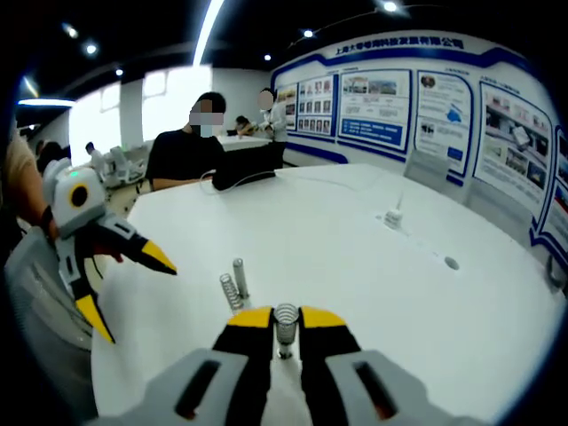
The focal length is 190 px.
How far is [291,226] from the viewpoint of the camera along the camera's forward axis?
0.37 meters

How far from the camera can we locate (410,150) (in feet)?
5.49

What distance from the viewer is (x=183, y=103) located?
3.18 m

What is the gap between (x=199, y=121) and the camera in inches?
31.47

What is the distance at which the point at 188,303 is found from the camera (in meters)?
0.20

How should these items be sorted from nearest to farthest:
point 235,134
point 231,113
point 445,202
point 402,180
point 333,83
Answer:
point 445,202, point 402,180, point 333,83, point 235,134, point 231,113

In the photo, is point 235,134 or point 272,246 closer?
point 272,246

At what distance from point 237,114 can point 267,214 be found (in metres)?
4.55

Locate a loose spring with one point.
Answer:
(229, 289)

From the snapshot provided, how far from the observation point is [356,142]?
2355 millimetres

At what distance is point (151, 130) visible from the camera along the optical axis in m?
3.07

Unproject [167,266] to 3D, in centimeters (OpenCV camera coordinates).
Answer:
(-12.6, 5.0, 16.4)

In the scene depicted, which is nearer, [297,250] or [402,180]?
[297,250]

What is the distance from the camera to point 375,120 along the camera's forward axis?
194.2 centimetres

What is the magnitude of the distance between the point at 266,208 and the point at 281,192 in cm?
11.2

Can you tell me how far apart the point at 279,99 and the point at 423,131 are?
11.346 feet

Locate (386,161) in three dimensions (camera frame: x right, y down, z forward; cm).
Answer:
(124.5, -73.1, 201.7)

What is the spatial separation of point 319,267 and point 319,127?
10.498ft
